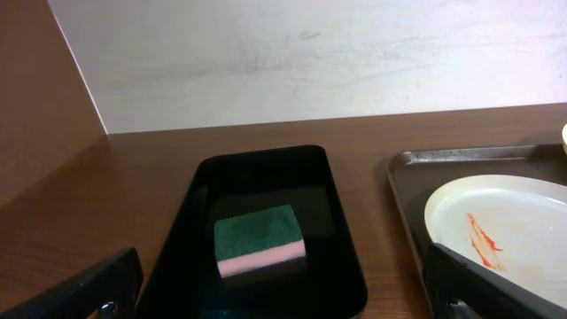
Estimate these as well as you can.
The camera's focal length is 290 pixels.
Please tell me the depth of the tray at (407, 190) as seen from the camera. 14.8 inches
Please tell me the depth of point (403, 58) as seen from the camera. 20.8 inches
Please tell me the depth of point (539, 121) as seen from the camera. 19.2 inches
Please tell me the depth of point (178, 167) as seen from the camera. 20.1 inches
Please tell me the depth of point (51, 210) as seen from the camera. 17.3 inches
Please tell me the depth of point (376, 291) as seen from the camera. 10.2 inches
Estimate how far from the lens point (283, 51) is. 21.6 inches
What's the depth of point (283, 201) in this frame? 15.3 inches
